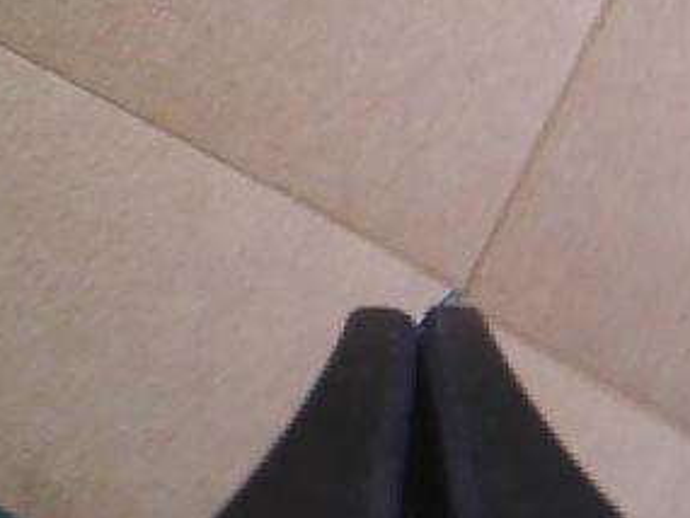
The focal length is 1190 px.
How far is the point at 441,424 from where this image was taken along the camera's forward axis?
3.87 inches

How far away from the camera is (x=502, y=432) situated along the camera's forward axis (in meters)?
0.095

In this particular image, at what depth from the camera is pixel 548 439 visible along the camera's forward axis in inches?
3.76

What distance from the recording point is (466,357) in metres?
0.108

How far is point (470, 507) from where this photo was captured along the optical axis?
8.6 centimetres

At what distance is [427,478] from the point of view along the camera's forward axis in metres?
0.102

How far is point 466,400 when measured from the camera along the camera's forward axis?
0.100 metres
